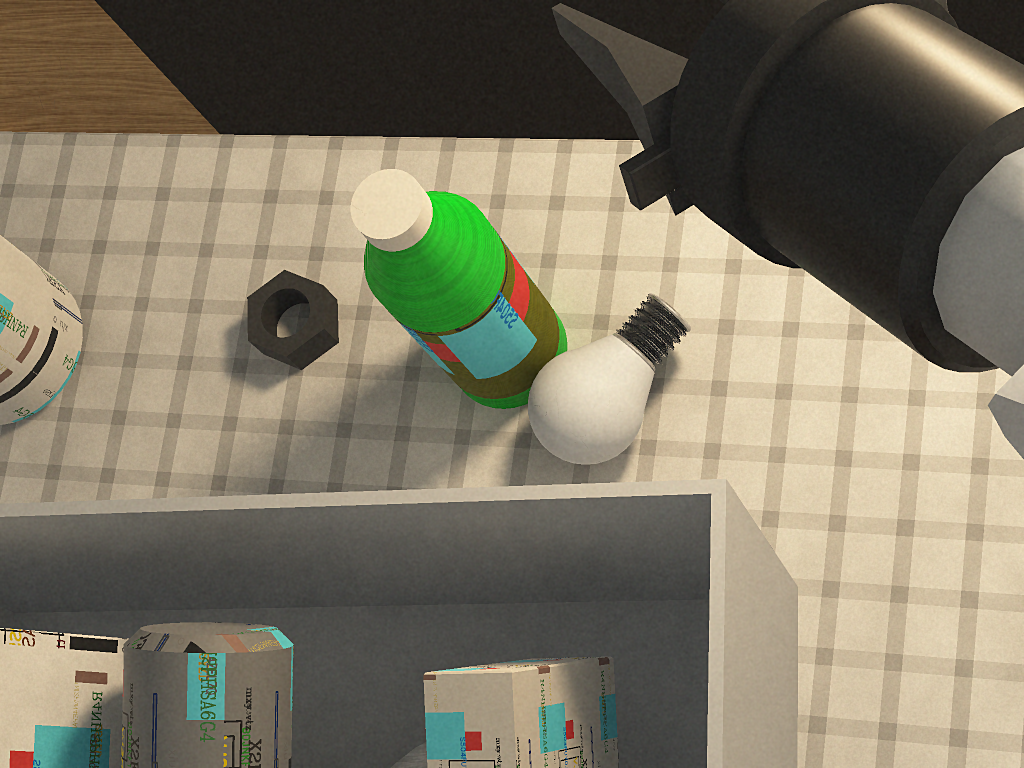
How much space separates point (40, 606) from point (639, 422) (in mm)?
298

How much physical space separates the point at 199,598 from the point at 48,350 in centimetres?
14.9

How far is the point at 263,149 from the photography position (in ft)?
3.616

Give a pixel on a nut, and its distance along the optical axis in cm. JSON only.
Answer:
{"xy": [274, 307], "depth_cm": 106.0}

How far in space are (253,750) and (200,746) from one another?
0.020 meters

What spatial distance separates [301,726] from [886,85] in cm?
55.3

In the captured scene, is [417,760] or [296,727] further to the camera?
[296,727]

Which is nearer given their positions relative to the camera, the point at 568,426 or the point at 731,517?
the point at 731,517

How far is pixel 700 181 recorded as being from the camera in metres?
0.574

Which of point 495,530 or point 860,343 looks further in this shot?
point 860,343

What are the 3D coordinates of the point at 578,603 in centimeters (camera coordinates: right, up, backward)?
(2.9, -9.7, -97.9)

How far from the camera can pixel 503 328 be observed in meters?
0.946

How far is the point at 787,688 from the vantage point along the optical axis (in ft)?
3.006

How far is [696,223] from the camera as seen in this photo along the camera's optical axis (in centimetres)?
102.5

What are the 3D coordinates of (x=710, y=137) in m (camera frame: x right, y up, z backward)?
(0.050, 0.063, -0.562)

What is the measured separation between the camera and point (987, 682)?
922 millimetres

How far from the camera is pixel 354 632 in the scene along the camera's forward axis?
100.4cm

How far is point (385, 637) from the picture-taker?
99.9 centimetres
